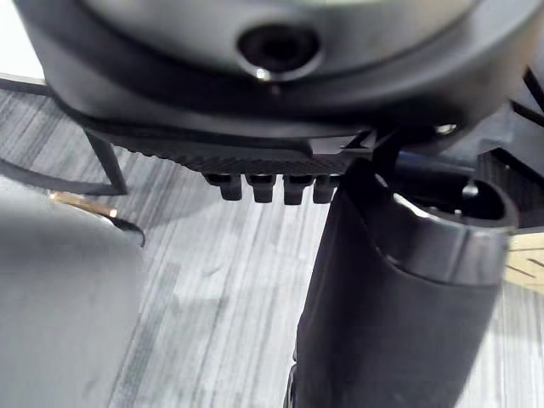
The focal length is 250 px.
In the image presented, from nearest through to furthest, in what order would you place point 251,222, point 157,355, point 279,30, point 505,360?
1. point 279,30
2. point 157,355
3. point 251,222
4. point 505,360

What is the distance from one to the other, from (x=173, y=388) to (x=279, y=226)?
0.42 m

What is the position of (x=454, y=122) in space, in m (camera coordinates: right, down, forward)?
(0.035, -0.020, 0.051)

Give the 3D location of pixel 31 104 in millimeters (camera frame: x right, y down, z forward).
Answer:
(-544, -252, 530)

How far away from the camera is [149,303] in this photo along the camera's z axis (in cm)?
54.0

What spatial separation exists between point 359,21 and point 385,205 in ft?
0.10

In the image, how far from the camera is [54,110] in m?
0.55

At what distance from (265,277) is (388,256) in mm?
617

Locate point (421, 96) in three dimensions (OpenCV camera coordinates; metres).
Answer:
(0.025, -0.022, 0.045)

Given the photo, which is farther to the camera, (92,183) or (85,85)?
(92,183)

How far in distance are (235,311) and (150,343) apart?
183mm

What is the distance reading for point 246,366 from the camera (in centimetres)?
59.4

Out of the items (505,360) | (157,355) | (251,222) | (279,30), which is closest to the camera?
(279,30)

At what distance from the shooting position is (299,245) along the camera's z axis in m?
0.69

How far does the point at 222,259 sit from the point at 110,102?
0.58 metres

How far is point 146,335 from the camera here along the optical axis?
0.53 meters

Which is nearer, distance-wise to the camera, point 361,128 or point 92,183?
point 361,128

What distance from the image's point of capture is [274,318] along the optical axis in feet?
2.09

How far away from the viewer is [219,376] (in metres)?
0.57

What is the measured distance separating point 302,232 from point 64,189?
0.55m

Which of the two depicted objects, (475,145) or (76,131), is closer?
(475,145)

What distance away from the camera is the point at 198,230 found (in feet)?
1.97

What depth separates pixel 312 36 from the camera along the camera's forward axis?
0.126 feet
